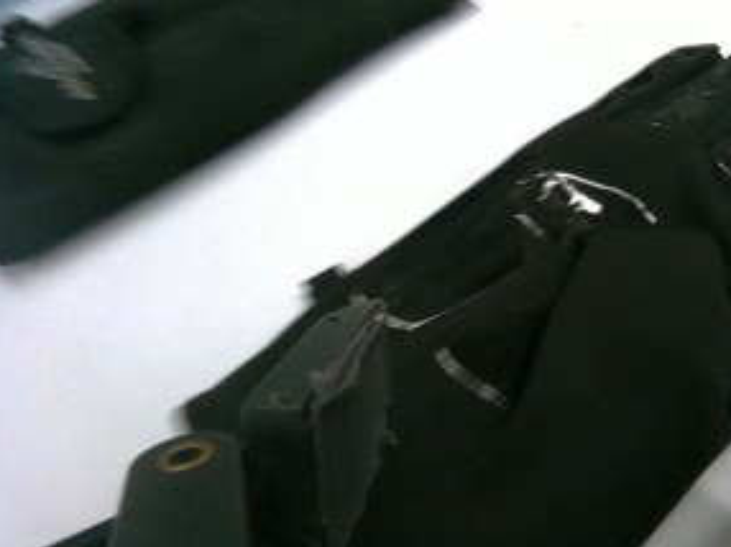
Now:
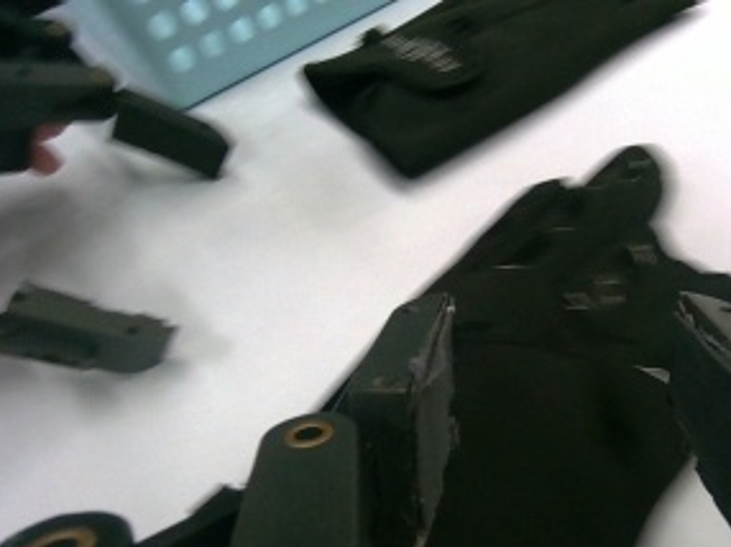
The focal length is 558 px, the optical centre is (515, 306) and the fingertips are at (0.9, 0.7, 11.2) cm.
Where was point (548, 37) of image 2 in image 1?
[257, 42]
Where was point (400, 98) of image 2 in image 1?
[13, 140]
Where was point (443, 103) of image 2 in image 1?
[76, 148]
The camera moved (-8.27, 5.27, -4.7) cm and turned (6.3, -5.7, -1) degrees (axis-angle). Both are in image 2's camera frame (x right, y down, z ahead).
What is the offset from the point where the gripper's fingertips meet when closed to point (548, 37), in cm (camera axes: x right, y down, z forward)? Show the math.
In image 1: (257, 42)
Lens distortion: small
Without the rotation = (257, 42) rotated by (-6.3, 5.7, 1) degrees = (335, 118)
Parallax in x = 335 − 548 = -213 px
Pixels from centre = 335 − 515 = -180 px
Depth = (focal length × move right − pixels from centre × move ahead) / parallax = (558 × (-8.27) − (-180) × (-4.7)) / (-213) = (-4614.66 − 846) / (-213) = -5460.66 / (-213) = 25.6 cm
Right of the camera = (x − centre x) × depth / focal length = (548 − 515) × 25.6 / 558 = 1.5 cm
Down from the camera = (y − centre y) × depth / focal length = (37 − 306) × 25.6 / 558 = -12.3 cm
Offset = (right, down, depth) − fingertips = (1.5, -12.3, 25.6) − (0.9, 0.7, 11.2) = (0.6, -13.0, 14.4) cm
Between the fingers? no
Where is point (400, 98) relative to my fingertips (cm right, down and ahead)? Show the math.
In image 1: (13, 140)
Lens distortion: small
Without the rotation = (13, 140) rotated by (-6.3, 5.7, 1) degrees = (118, 208)
Parallax in x = 118 − 400 = -282 px
Pixels from centre = 118 − 515 = -397 px
Depth = (focal length × move right − pixels from centre × move ahead) / parallax = (558 × (-8.27) − (-397) × (-4.7)) / (-282) = (-4614.66 − 1865.9) / (-282) = -6480.56 / (-282) = 23.0 cm
Right of the camera = (x − centre x) × depth / focal length = (400 − 515) × 23.0 / 558 = -4.7 cm
Down from the camera = (y − centre y) × depth / focal length = (98 − 306) × 23.0 / 558 = -8.6 cm
Offset = (right, down, depth) − fingertips = (-4.7, -8.6, 23.0) − (0.9, 0.7, 11.2) = (-5.6, -9.3, 11.8) cm
Between the fingers? no
